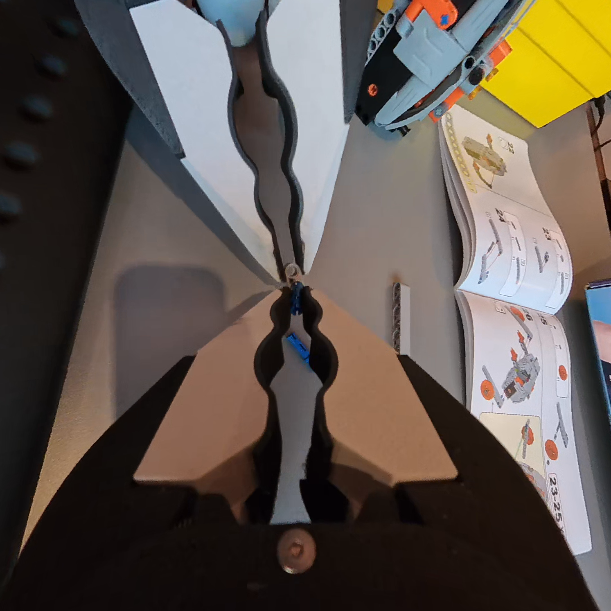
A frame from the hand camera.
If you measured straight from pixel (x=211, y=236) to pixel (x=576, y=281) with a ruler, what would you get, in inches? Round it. 14 inches
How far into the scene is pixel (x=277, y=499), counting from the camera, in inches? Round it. 6 inches
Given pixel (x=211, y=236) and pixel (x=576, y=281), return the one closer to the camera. Pixel (x=211, y=236)
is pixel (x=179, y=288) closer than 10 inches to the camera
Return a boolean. True
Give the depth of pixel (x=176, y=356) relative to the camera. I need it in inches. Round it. 6 inches
